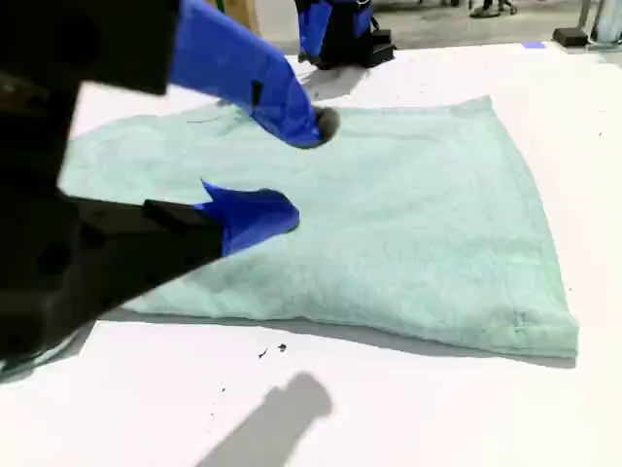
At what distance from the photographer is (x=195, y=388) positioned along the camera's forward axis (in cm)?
13.6

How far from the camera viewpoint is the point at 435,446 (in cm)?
11.6

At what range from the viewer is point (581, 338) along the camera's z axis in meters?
0.143

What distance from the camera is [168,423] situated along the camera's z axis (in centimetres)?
12.6

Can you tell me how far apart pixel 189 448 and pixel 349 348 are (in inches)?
2.22

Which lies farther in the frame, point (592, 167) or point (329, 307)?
point (592, 167)

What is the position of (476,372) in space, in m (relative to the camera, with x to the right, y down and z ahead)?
(0.046, 0.051, 0.134)

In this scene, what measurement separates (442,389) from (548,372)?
0.034m

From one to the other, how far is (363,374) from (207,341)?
58mm

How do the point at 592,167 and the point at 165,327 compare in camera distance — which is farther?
the point at 592,167

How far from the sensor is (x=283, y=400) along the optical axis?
0.426 feet

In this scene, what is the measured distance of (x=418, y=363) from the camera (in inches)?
5.43

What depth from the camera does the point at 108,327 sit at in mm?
161

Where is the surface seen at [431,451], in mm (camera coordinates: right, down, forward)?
(26, 67, 115)

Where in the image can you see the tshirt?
(408, 214)

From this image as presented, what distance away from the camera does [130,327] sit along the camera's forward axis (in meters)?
0.159

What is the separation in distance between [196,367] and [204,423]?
0.072 feet

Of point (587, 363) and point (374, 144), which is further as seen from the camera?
point (374, 144)
